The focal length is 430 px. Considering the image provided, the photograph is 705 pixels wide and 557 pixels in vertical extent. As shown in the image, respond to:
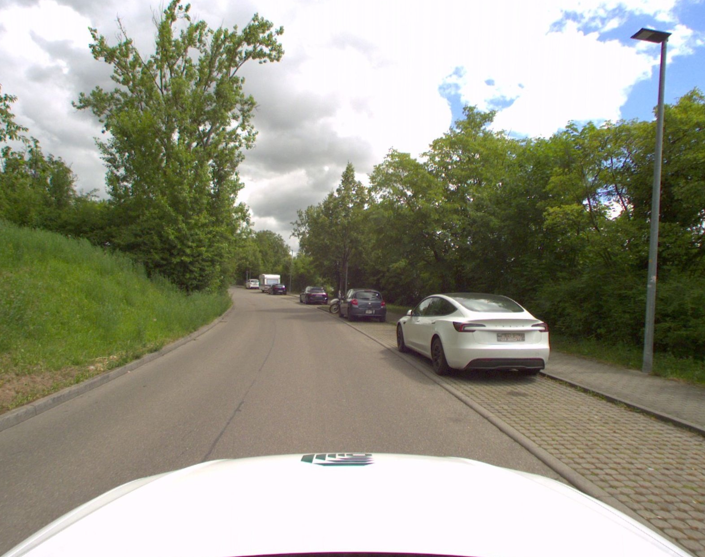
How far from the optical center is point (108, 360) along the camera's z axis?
7.98 metres

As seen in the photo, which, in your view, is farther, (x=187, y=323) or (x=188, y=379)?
(x=187, y=323)

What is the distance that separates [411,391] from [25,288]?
29.5ft

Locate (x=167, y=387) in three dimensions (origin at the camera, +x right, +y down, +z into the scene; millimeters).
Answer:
(-2963, 1713, 6703)

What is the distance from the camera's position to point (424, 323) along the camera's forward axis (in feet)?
28.5

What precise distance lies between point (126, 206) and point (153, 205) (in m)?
1.57

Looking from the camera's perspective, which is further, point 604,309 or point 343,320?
point 343,320

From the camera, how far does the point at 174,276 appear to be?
20598mm

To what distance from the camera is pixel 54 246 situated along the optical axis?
45.0 ft

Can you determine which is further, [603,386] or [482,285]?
[482,285]

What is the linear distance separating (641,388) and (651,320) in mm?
1913

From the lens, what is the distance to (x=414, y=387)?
677 cm

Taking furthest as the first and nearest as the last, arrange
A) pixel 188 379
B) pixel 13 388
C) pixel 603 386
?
pixel 188 379, pixel 603 386, pixel 13 388

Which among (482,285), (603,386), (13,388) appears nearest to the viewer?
(13,388)

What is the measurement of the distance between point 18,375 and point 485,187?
15318mm

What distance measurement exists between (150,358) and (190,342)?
10.2ft

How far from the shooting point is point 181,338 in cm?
1205

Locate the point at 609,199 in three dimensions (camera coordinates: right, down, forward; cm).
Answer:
(756, -229, 1333)

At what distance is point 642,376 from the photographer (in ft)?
24.8

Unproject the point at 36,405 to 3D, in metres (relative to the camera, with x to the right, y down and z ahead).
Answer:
(-4.05, 1.60, 5.28)

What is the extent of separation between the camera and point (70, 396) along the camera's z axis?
6.05 metres

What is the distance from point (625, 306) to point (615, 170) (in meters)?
3.89

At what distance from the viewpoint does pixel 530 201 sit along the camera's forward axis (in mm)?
13593
